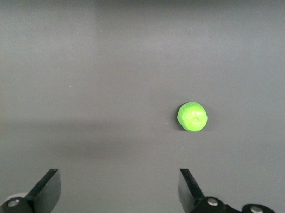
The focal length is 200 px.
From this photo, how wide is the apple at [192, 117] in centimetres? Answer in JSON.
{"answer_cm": 7.2}
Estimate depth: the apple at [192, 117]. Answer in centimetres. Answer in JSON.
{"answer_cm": 49.8}
